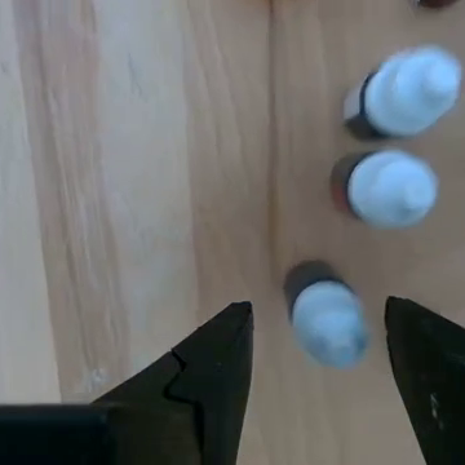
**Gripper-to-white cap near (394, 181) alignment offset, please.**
right by 14 mm, up by 37 mm

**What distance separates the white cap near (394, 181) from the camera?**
87 mm

